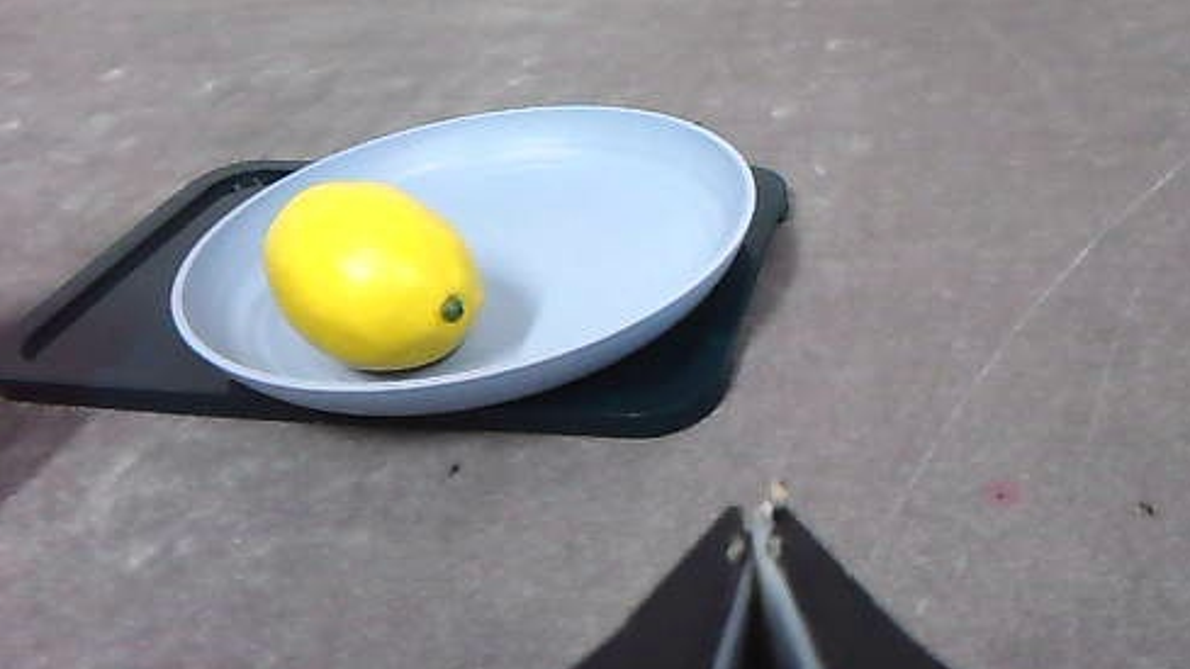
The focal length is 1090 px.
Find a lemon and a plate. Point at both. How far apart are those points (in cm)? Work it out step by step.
Lemon: pixel (373, 276), depth: about 32.8 cm
Plate: pixel (604, 217), depth: about 42.4 cm
Offset across the image: about 6.1 cm
Depth offset = 42.4 - 32.8 = 9.6 cm
Distance = sqrt(offset across the image^2 + depth offset^2) = sqrt(6.1^2 + 9.6^2) = 11.4 cm
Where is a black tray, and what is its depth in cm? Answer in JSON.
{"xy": [96, 344], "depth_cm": 39.9}
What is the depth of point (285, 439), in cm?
35.1
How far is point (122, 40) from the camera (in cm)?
70.7
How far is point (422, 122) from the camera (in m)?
0.550
